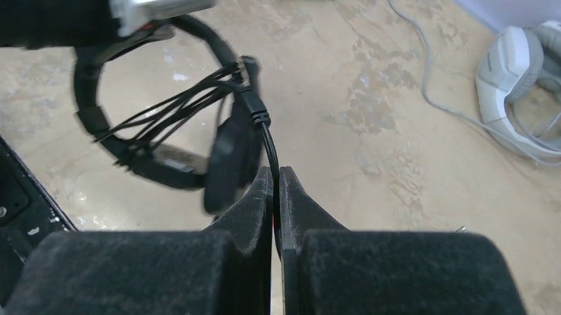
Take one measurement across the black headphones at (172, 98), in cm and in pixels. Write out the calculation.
Actual size: about 14.3 cm
Opposite edges: (132, 171), (211, 29)
Size in pixels = sqrt((211 - 132)^2 + (171 - 29)^2) = 162 px
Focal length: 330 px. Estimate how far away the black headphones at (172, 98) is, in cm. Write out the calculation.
Distance from the camera = focal length * actual size / size in pixels = 330 * 14.3 / 162 = 29.1 cm
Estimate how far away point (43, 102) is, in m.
0.496
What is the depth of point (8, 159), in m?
0.467
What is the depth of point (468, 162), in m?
0.509
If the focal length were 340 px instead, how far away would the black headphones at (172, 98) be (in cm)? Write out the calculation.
Distance from the camera = focal length * actual size / size in pixels = 340 * 14.3 / 162 = 30.0 cm
